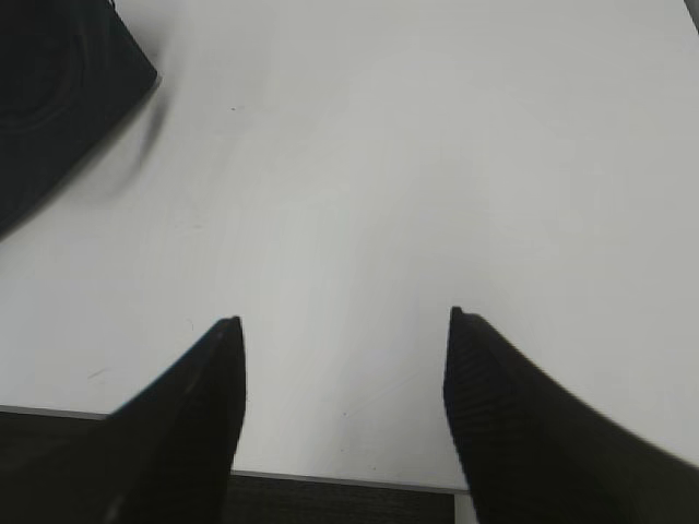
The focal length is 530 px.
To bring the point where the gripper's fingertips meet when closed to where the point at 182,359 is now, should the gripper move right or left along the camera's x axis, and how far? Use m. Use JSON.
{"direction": "left", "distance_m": 0.029}

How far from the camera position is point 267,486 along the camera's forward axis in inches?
12.08

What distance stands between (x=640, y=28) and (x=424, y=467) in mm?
465

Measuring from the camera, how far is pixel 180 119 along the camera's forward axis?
1.519 ft

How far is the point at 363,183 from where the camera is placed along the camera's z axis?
1.368 ft

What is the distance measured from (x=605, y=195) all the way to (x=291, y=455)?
0.957ft

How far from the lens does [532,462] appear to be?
7.5cm

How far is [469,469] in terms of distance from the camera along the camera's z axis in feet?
0.349

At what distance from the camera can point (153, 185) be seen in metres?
0.420

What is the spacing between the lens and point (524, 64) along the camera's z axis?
49.5cm

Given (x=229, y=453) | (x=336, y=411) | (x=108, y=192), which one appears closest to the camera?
(x=229, y=453)

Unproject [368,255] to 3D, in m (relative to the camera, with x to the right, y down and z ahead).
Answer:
(0.012, 0.010, 0.379)

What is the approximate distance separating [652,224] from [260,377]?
0.296m

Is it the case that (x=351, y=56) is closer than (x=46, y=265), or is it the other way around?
(x=46, y=265)

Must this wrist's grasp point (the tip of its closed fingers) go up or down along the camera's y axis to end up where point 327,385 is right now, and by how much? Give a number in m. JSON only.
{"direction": "down", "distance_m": 0.062}

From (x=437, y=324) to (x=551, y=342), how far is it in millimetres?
71

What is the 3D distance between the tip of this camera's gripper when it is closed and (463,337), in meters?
0.028

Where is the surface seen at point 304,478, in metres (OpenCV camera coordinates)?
(-0.026, 0.131, 0.297)

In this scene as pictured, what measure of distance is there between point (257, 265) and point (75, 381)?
131 mm

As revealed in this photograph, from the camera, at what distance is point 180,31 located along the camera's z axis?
536 mm

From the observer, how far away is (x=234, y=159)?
0.435 meters

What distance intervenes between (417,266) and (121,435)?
12.16 inches

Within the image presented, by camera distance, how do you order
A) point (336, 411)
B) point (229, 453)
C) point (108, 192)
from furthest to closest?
point (108, 192), point (336, 411), point (229, 453)

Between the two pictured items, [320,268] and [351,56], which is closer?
[320,268]

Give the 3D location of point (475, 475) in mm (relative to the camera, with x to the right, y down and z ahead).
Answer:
(24, 44, 103)

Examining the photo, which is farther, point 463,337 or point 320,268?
point 320,268

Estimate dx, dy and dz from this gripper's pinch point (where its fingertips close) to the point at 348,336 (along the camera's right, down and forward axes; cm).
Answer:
(-0.1, 3.5, 22.3)
